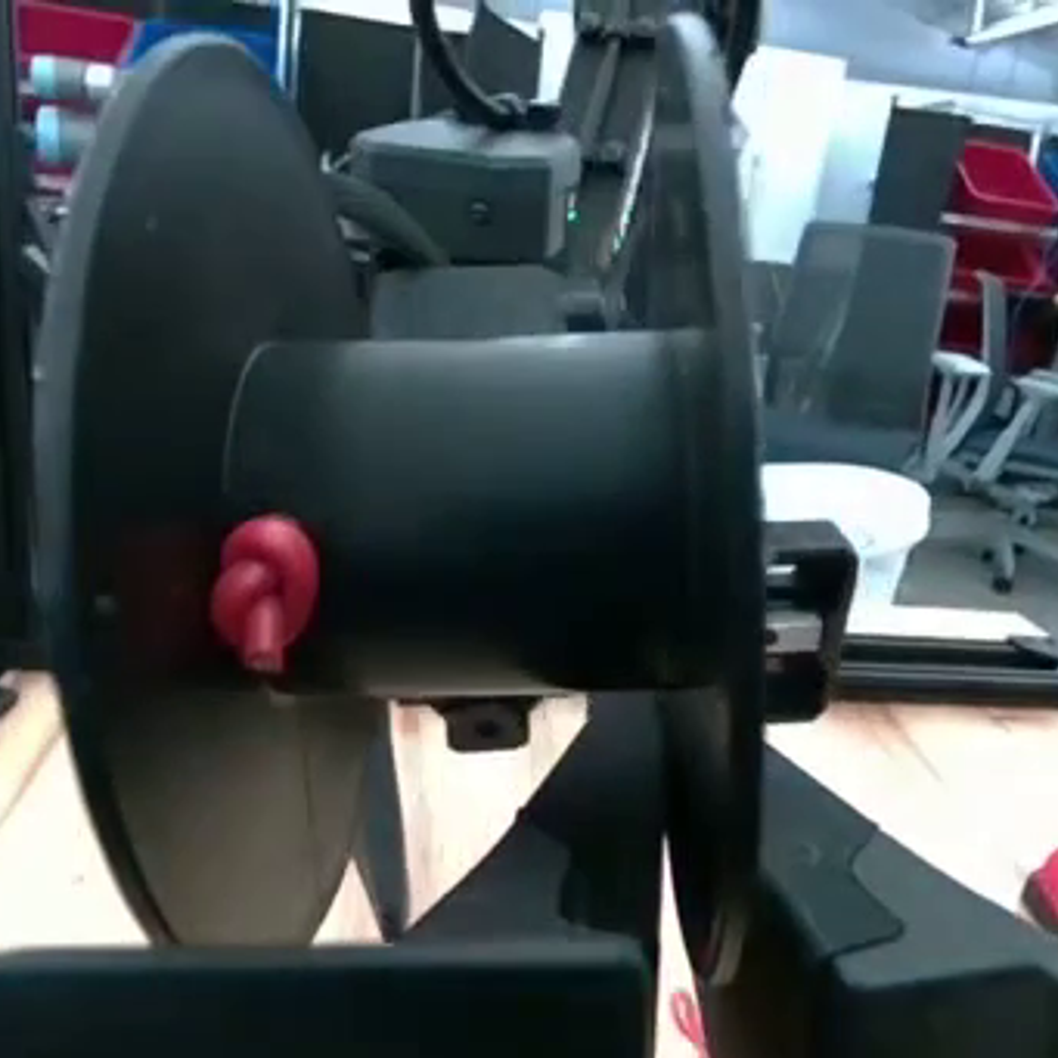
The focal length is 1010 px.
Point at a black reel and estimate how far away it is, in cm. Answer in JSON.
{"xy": [364, 525], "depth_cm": 9.8}
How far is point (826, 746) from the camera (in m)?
0.61
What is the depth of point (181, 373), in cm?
8.9
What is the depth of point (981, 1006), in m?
0.04
